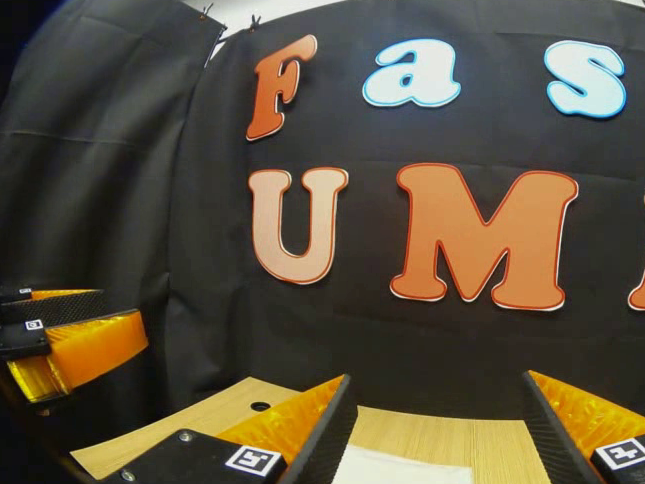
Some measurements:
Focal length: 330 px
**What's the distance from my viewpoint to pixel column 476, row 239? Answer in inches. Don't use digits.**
Twenty-two inches

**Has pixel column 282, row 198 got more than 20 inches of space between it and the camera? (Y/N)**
Y

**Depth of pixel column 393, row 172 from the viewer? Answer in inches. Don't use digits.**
Twenty-five inches

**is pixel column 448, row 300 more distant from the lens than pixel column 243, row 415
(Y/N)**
N

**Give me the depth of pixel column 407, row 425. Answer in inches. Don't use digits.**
Twenty-six inches

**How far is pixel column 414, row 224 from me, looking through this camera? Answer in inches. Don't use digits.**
Twenty-four inches

